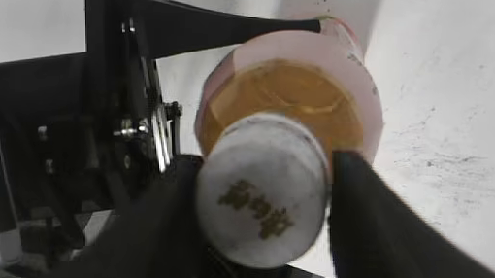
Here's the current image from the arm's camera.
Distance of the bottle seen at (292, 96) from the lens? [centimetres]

14.4

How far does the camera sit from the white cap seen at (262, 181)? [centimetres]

10.4

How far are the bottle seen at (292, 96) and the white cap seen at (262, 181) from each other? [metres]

0.044

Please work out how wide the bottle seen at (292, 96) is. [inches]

2.3

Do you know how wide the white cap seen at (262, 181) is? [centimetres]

2.9

